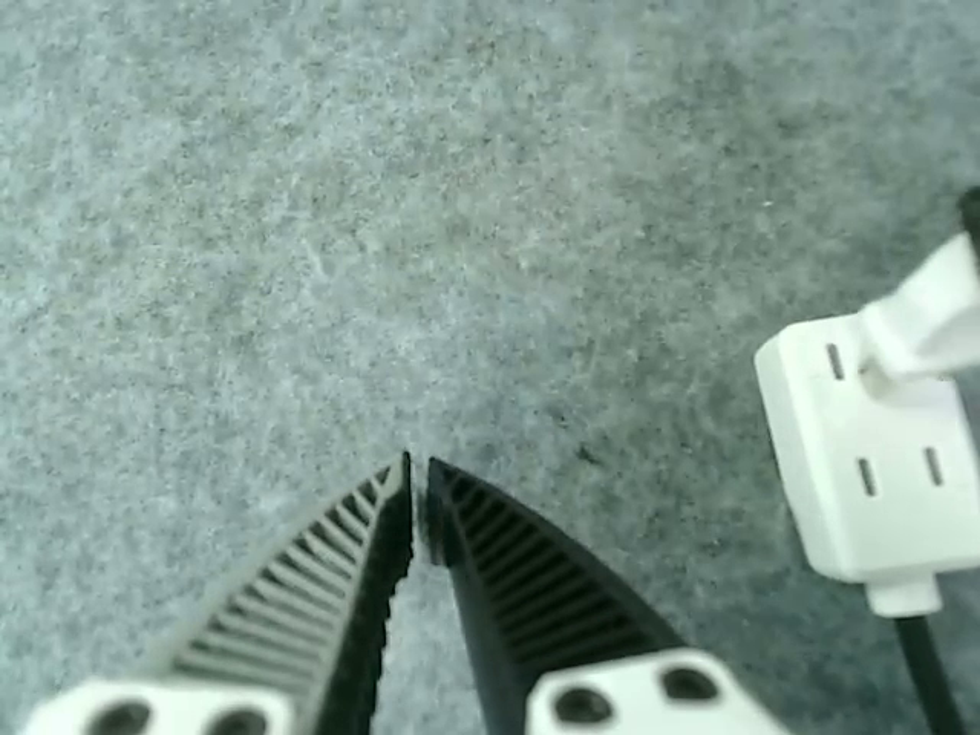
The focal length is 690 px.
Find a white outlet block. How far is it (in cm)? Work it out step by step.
Location: (879, 470)
Edges: (843, 317), (914, 613)
Apparent size = √((914 - 843)² + (613 - 317)²) = 304 px
Physical size ≈ 5.6 cm
Depth = focal length × physical size / apparent size = 690 × 5.6 / 304 = 12.7 cm
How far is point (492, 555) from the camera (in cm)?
9.6
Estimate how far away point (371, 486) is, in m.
0.112
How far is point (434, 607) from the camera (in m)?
0.153
